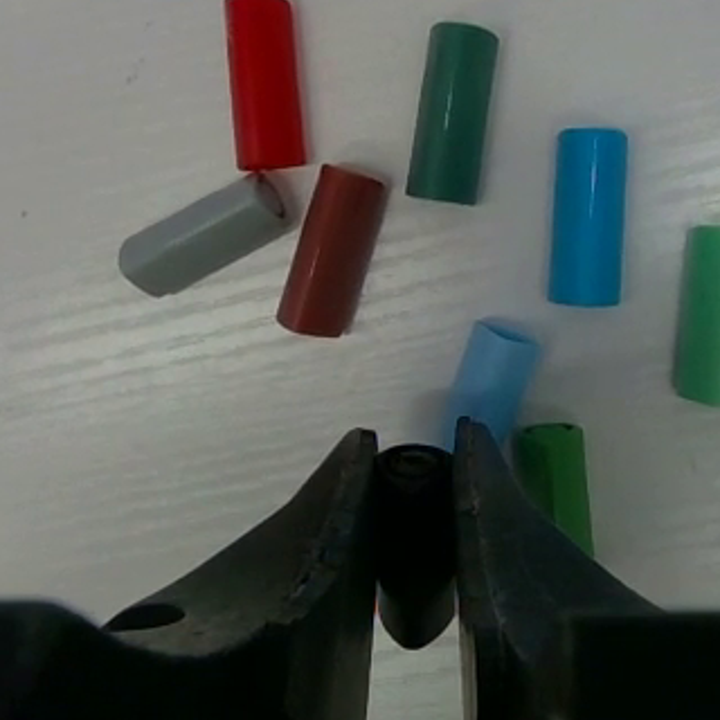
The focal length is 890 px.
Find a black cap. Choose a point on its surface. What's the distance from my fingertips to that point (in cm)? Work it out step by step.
Where the fingertips would meet: pixel (418, 447), depth ≈ 14.9 cm
Black cap: pixel (415, 568), depth ≈ 13.6 cm
Forward = object depth - fingertip depth = 13.6 - 14.9 = -1.3 cm
Right of the fingertips ≈ 0.0 cm
Down from the fingertips ≈ 1.7 cm
Distance = sqrt(forward^2 + right^2 + down^2) = sqrt((-1.3)^2 + 0.0^2 + 1.7^2) = 2.1 cm
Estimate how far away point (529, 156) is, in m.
0.160
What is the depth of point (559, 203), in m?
0.156
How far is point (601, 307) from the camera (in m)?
0.161
